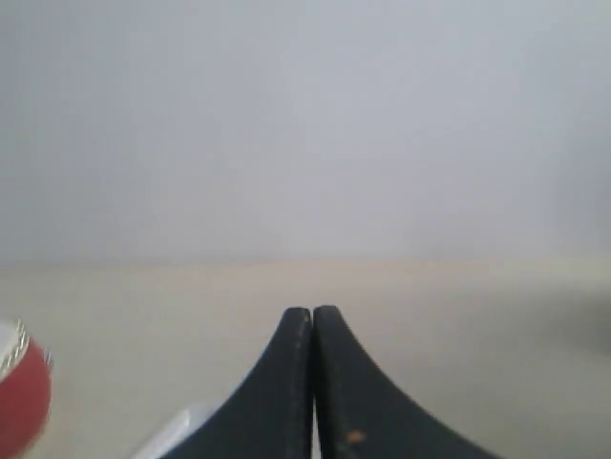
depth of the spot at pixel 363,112 Around 636 millimeters.
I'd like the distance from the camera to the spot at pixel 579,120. Around 620 millimeters.
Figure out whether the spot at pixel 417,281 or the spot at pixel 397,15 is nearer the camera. The spot at pixel 397,15.
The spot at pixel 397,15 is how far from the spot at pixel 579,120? Around 275 millimeters.
